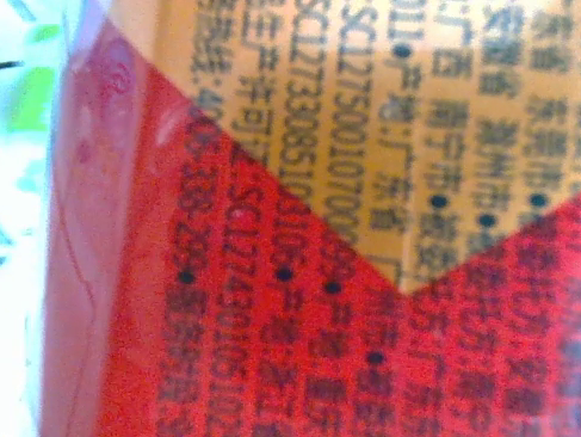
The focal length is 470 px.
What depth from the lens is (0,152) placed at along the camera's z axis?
261mm

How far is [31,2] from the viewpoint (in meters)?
0.319

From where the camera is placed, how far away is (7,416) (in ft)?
0.684

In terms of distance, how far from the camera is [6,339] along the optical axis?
0.222m

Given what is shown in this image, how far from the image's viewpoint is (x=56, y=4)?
329 millimetres

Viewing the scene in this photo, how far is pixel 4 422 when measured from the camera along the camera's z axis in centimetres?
20.6
